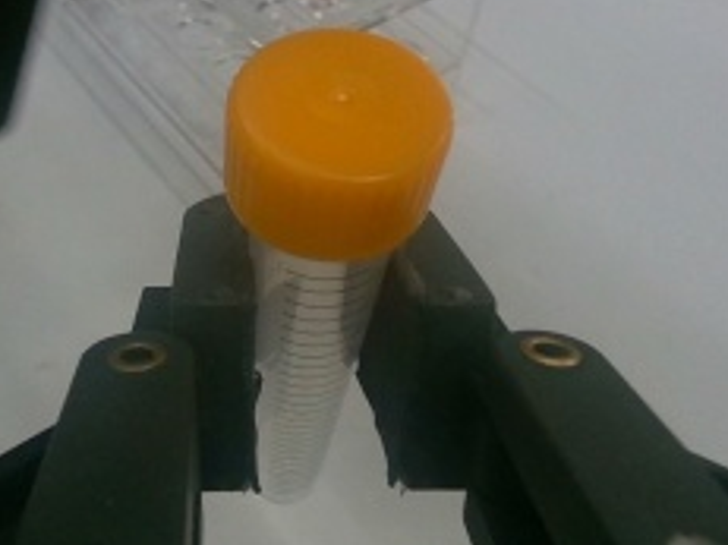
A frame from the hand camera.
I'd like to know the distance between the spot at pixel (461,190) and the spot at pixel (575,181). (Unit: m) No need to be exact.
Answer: The distance is about 0.04 m.
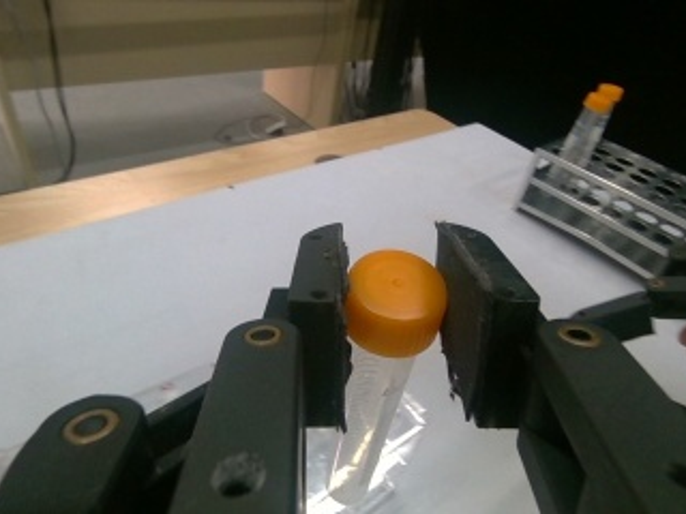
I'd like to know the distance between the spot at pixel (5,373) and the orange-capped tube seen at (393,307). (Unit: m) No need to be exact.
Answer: The distance is about 0.28 m.
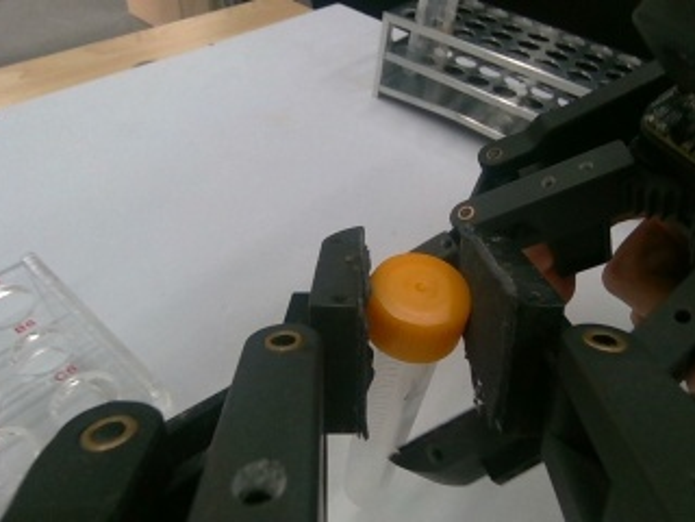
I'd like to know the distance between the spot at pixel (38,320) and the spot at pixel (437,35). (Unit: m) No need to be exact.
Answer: The distance is about 0.33 m.
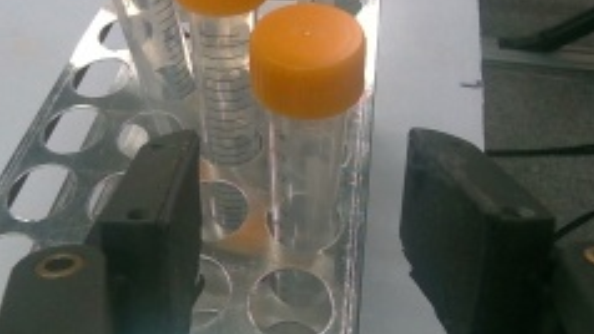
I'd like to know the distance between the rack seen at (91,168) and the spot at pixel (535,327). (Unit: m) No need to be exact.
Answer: The distance is about 0.12 m.
